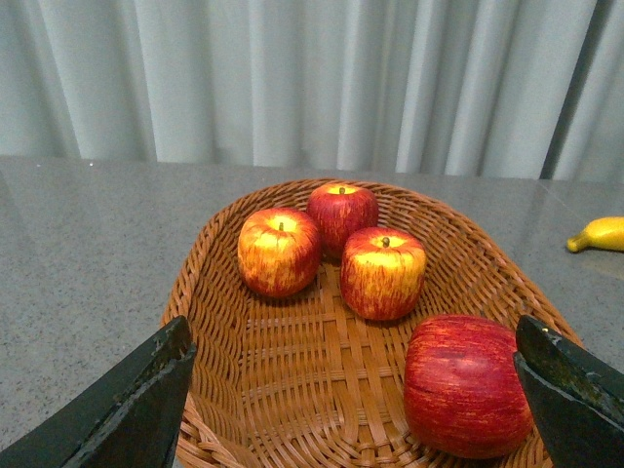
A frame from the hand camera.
- What's the distance from my viewpoint to the basket near <293, 370>? Answer in centimetres. Roughly is fine. Just the number.
= 26
- Check whether the distance from the camera to point <483, 93> exceeds 32cm. Return a boolean.
= True
- How far do you reckon point <570, 243> is from the basket near <293, 370>? Answer in centimetres. Roughly is fine. Just the number.
= 36
